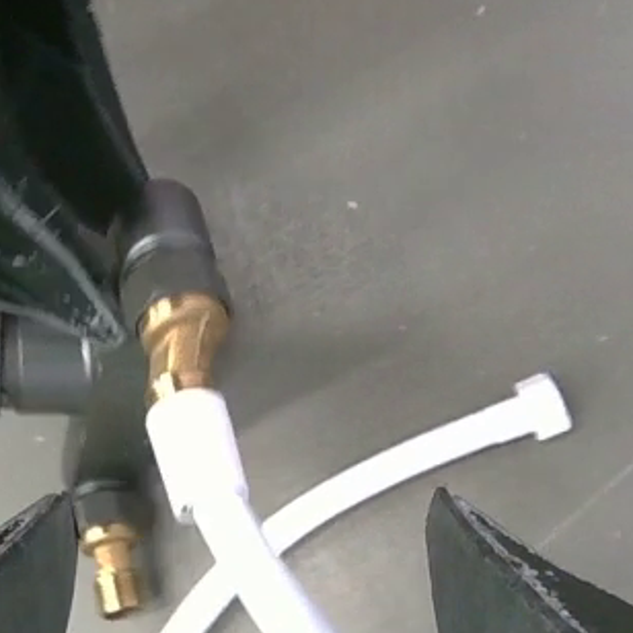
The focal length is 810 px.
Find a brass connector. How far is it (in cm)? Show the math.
Location: (181, 327)
Edges: (180, 297), (191, 386)
Size in the image = sqrt((191 - 180)^2 + (386 - 297)^2) = 90 px
Physical size: about 2.4 cm
Depth = focal length * physical size / size in the image = 810 * 2.4 / 90 = 21.6 cm
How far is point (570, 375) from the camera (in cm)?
32.2
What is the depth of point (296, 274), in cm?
36.6
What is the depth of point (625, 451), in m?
0.31
